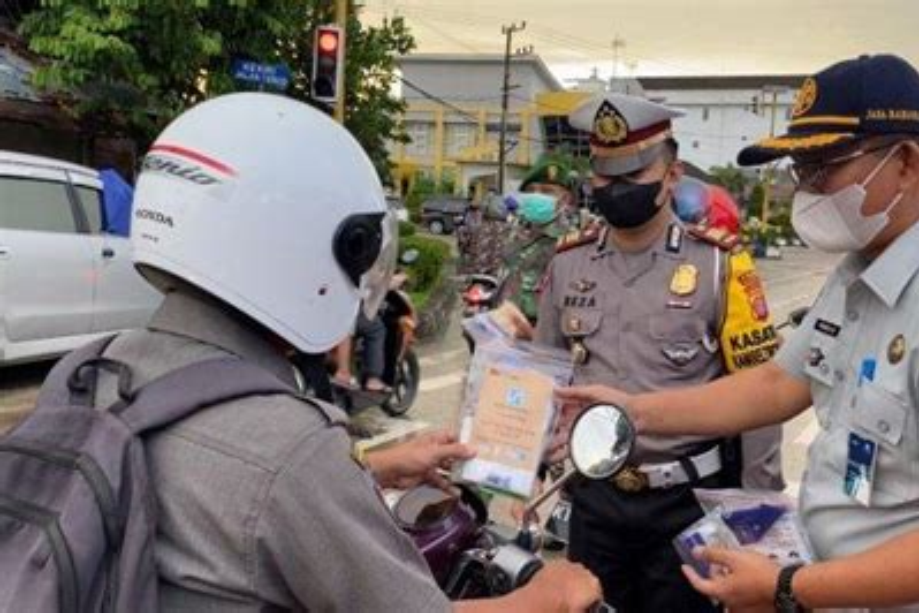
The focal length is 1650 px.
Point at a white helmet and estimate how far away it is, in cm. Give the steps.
Position in the image: (266, 215)
Edges: (155, 141), (383, 293)
Size in the image = √((383 - 155)² + (293 - 141)²) = 274 px
Actual size ≈ 31.2 cm
Depth = focal length · actual size / size in the image = 1650 · 31.2 / 274 = 187.9 cm
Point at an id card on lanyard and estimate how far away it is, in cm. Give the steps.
Position in the image: (860, 452)
Edges: (860, 503), (867, 358)
Size in the image = √((867 - 860)² + (503 - 358)²) = 145 px
Actual size ≈ 19.2 cm
Depth = focal length · actual size / size in the image = 1650 · 19.2 / 145 = 218.5 cm
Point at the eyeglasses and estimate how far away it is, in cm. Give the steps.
Position in the image: (828, 167)
Edges: (793, 180), (901, 144)
Size in the image = √((901 - 793)² + (180 - 144)²) = 114 px
Actual size ≈ 15.8 cm
Depth = focal length · actual size / size in the image = 1650 · 15.8 / 114 = 228.7 cm
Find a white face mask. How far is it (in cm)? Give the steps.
Position in the image: (839, 215)
Edges: (798, 231), (901, 192)
Size in the image = √((901 - 798)² + (231 - 192)²) = 110 px
Actual size ≈ 15.2 cm
Depth = focal length · actual size / size in the image = 1650 · 15.2 / 110 = 228.0 cm
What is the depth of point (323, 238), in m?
1.901
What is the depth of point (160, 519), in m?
1.740
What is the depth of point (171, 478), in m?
1.746
